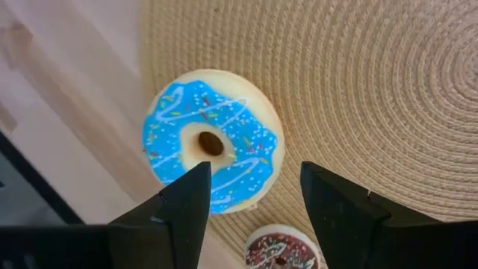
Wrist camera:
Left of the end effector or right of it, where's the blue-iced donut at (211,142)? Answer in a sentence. For the blue-iced donut at (211,142), it's left.
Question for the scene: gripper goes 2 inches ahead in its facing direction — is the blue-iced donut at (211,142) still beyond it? No.
